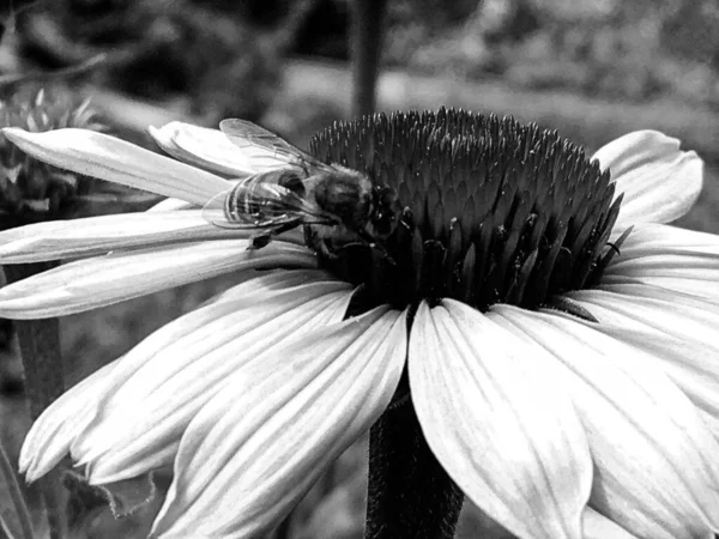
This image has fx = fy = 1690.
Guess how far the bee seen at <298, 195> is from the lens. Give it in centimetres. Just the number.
14.3
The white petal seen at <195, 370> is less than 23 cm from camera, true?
Yes
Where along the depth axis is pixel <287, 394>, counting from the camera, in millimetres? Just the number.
124
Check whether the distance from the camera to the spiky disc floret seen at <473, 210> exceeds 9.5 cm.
Yes
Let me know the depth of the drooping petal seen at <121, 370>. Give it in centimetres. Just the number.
13.0
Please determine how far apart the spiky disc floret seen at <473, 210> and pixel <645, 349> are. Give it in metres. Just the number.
0.022
